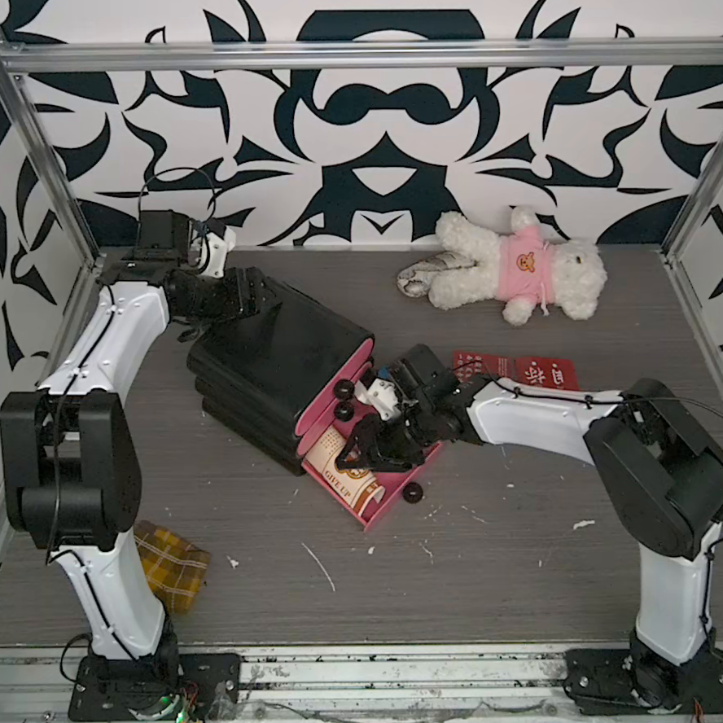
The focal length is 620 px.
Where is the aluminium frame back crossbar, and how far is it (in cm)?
(140, 52), 94.7 cm
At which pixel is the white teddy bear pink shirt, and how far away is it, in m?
(531, 268), 1.093 m
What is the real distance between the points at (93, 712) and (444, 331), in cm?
75.5
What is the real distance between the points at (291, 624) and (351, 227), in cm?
72.5
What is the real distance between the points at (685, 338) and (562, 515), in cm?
45.6
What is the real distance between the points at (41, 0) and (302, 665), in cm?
98.2
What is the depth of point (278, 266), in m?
1.246
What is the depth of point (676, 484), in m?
0.523
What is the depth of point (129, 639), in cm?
61.7
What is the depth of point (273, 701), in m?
0.747
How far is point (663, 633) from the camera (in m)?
0.632
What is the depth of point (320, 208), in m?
1.197
